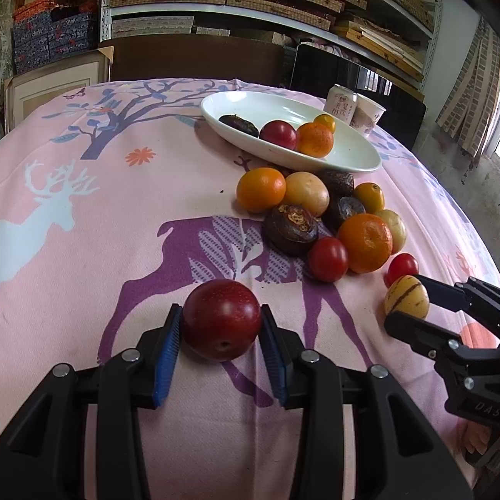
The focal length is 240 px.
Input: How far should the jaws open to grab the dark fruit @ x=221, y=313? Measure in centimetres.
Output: 3.6
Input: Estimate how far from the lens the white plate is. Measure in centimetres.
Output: 29.6
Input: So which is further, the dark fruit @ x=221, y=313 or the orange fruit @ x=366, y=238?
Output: orange fruit
